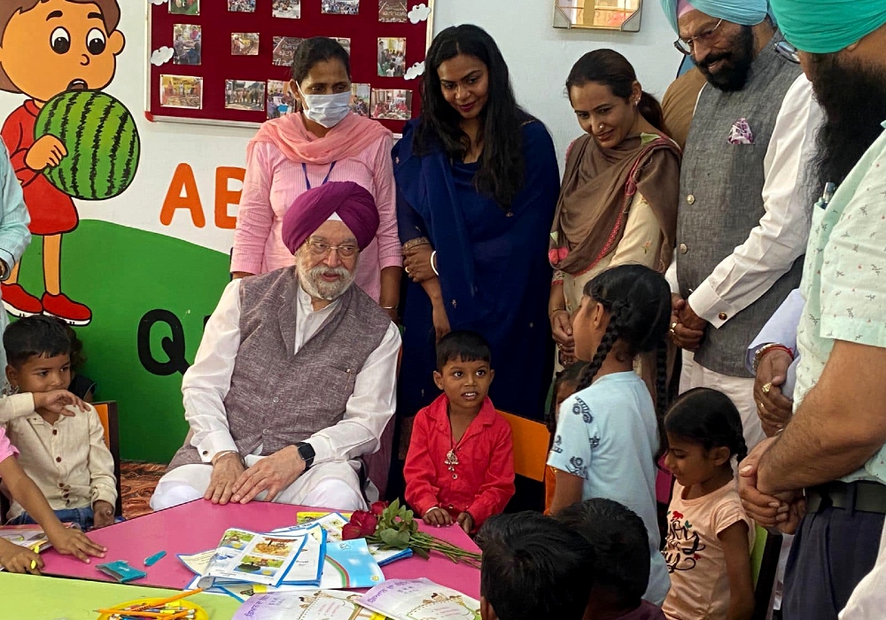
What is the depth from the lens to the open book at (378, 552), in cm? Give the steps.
Opposite edges: (306, 511), (397, 560)
Actual span parallel to the image plane ~ 23.5 cm
Span in pixels = sqrt((397 - 306)**2 + (560 - 511)**2) = 103 px
Focal length ~ 930 px
Distance from the camera = focal length * actual span / span in pixels = 930 * 23.5 / 103 = 212.2 cm
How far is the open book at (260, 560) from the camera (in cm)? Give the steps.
Opposite edges: (203, 575), (304, 536)
Actual span parallel to the image plane ~ 22.7 cm
Span in pixels = sqrt((304 - 203)**2 + (575 - 536)**2) = 108 px
Distance from the camera = focal length * actual span / span in pixels = 930 * 22.7 / 108 = 195.5 cm
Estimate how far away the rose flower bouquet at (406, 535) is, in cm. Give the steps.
Opposite edges: (344, 524), (480, 555)
Actual span parallel to the image plane ~ 30.8 cm
Span in pixels = sqrt((480 - 344)**2 + (555 - 524)**2) = 139 px
Distance from the camera = focal length * actual span / span in pixels = 930 * 30.8 / 139 = 206.1 cm
